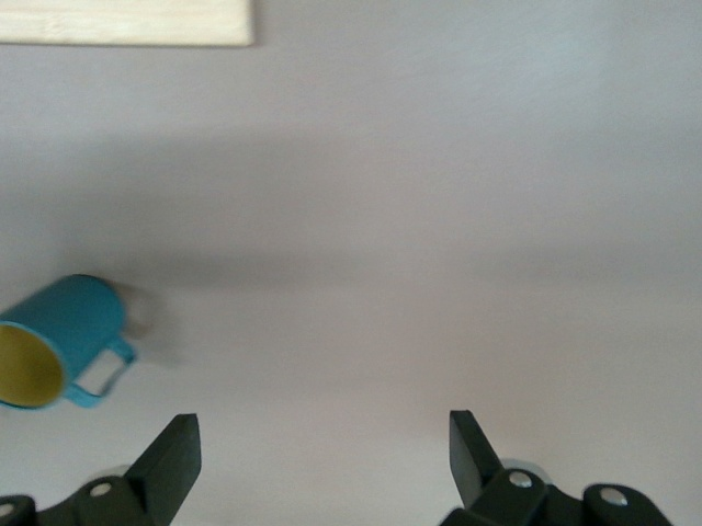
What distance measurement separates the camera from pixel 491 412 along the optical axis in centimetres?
45.1

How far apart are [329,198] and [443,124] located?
11.3cm

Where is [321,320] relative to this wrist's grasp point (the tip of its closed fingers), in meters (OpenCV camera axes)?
(-0.020, -0.005, 0.250)

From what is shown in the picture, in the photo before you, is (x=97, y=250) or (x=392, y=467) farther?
(x=392, y=467)

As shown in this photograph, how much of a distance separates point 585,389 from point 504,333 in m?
0.114

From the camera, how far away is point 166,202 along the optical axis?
1.222ft

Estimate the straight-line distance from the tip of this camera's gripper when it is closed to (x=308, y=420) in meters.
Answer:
0.317

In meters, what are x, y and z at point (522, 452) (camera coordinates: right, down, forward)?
(0.188, 0.209, 0.470)

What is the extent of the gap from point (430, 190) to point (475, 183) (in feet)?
0.127

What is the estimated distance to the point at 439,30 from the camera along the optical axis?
1.054 ft

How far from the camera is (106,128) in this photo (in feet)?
1.142

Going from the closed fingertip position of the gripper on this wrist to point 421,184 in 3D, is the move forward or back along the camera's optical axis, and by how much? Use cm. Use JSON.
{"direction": "forward", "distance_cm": 20.1}

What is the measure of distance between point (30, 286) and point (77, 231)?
83 millimetres

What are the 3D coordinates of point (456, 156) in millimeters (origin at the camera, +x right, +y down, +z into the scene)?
(86, -91, 355)

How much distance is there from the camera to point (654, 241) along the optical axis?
0.379 m

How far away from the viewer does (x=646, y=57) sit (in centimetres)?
32.5

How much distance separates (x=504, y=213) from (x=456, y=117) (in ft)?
0.305

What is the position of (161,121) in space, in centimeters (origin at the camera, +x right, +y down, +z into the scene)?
(-15.8, -11.9, 34.7)

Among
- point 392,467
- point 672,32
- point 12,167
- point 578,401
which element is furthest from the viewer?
point 392,467

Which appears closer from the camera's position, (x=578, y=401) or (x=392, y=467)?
(x=578, y=401)

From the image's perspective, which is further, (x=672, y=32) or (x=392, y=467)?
(x=392, y=467)

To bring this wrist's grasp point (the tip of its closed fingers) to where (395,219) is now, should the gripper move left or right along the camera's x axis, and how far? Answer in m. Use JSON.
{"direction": "right", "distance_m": 0.048}

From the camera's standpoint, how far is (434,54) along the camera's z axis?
1.074ft

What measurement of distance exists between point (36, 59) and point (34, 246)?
0.162 m

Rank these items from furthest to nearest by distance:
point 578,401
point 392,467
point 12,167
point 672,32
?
point 392,467 → point 578,401 → point 12,167 → point 672,32

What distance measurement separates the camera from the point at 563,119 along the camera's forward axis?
0.343 m

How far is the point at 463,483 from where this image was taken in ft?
0.429
